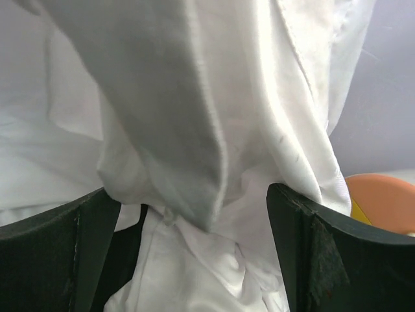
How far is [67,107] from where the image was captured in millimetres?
236

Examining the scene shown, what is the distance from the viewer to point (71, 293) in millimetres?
99

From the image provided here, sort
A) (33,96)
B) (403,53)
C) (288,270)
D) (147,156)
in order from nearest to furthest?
(288,270) < (147,156) < (33,96) < (403,53)

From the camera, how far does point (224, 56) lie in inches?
4.24

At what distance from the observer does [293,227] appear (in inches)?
3.90

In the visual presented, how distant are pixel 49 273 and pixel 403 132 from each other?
0.557 metres

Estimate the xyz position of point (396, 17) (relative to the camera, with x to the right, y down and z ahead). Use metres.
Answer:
(0.247, -0.184, 0.331)

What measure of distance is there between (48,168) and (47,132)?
45 mm

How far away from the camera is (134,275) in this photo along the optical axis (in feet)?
0.535

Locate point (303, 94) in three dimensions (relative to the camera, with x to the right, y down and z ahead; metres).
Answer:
(0.042, -0.028, 0.112)

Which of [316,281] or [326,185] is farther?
[326,185]

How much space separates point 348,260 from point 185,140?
78 mm

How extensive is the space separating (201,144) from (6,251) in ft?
0.254

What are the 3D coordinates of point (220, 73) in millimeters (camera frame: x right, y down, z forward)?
(6, -37, 111)

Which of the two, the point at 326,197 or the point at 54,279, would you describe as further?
the point at 326,197

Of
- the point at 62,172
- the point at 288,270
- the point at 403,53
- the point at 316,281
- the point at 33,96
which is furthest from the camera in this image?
the point at 403,53

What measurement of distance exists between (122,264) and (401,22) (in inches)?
17.04

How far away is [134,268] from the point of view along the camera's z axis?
0.551 ft

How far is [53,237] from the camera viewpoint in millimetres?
85

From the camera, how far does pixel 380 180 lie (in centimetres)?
33.7

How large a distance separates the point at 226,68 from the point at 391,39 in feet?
1.200

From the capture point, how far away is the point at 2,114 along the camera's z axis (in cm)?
21.1

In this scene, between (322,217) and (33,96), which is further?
(33,96)
